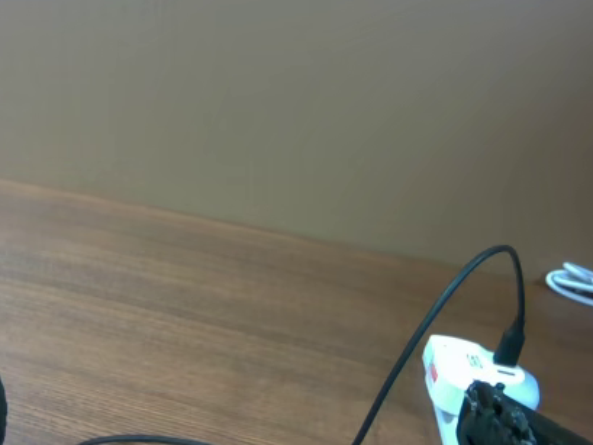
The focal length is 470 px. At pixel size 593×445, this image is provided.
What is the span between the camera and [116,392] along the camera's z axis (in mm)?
322

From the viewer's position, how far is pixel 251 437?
1.030 feet

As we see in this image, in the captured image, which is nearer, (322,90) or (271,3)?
(271,3)

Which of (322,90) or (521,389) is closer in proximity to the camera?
(521,389)

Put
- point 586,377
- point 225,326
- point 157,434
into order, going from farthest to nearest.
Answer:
point 586,377 → point 225,326 → point 157,434

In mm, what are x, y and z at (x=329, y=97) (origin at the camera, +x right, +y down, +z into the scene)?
(37, -147, 569)

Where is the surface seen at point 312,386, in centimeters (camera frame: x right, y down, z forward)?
(1.2, 13.0, 37.5)

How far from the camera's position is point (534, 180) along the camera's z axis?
1.959 ft

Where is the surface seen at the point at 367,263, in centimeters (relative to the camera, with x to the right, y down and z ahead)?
(8.6, 5.1, 60.1)

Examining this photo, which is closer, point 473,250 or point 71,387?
point 71,387

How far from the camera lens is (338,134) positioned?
58.6 cm

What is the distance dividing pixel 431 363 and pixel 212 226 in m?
0.341

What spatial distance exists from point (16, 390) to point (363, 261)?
0.414m

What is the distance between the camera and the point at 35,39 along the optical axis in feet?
1.824

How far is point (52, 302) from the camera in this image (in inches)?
15.75

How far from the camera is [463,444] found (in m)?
0.098

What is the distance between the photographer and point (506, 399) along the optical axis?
0.285ft

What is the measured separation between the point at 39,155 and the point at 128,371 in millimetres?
415

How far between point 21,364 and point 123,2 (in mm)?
422

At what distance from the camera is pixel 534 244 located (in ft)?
2.067

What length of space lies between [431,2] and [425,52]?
0.167 feet

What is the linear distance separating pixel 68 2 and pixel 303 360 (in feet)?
1.615

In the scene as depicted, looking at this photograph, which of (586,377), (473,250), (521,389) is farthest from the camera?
(473,250)
